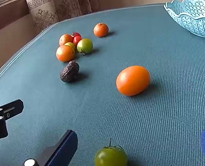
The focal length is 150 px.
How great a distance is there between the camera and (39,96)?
265 millimetres

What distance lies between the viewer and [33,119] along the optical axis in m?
0.220

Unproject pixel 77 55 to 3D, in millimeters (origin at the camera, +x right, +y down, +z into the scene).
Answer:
(-58, -61, 339)

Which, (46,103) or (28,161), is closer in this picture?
(28,161)

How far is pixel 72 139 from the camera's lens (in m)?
0.104

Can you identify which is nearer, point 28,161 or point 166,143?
point 28,161

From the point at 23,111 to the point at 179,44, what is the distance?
0.317 metres

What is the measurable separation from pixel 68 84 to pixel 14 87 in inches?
6.59

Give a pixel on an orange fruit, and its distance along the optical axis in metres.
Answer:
[132,80], 0.179 metres

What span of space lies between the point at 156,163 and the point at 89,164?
67 millimetres

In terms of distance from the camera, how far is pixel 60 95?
0.246 metres

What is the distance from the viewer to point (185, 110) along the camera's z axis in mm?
151

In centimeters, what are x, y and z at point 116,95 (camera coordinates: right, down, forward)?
(1.9, 1.8, 20.6)

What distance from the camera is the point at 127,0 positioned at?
143.7 cm

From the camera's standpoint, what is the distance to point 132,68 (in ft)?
0.615

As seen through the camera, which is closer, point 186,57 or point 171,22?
point 186,57

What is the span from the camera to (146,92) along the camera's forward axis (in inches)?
7.62

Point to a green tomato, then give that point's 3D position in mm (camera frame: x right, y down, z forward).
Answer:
(111, 161), at (4, 66, 116)

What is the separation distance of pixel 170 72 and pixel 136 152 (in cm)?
13.1
